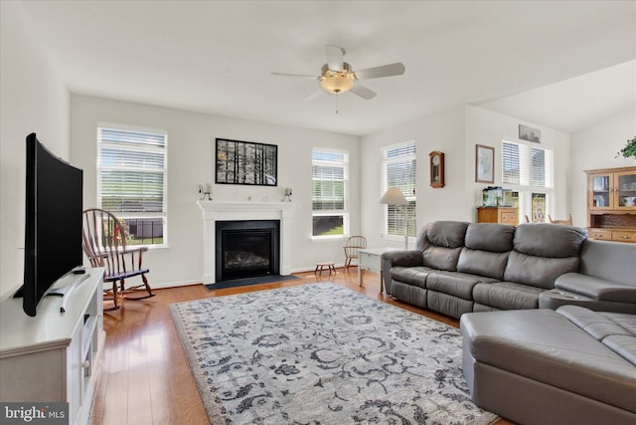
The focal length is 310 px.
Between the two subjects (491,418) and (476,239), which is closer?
(491,418)

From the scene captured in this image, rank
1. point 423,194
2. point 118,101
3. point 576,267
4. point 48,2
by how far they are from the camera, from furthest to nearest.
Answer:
point 423,194
point 118,101
point 576,267
point 48,2

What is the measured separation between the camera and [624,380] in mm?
1407

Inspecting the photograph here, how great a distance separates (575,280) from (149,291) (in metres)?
4.77

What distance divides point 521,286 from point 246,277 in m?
4.00

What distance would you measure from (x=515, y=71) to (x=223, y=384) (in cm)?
421

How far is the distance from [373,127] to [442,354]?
4.40 meters

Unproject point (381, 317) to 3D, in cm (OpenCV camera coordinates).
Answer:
(69, 114, 340)

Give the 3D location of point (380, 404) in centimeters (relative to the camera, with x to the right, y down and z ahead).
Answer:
(38, 117, 189)

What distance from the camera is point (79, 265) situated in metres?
2.53

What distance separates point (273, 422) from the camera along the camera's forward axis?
173 cm

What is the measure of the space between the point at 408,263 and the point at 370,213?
246 cm

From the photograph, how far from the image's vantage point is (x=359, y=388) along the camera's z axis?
2.05 m

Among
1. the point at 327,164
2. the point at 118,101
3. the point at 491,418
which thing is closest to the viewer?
the point at 491,418

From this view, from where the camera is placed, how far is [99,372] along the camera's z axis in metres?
2.28

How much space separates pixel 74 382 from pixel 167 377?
93cm

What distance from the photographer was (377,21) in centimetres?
257

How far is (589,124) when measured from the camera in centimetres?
622

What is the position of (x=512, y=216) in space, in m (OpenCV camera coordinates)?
(2.92, 0.06, 4.66)

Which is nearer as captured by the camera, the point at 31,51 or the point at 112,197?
the point at 31,51

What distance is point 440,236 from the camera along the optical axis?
4133mm

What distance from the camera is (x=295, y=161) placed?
5.88 m

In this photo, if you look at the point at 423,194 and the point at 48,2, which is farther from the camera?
the point at 423,194
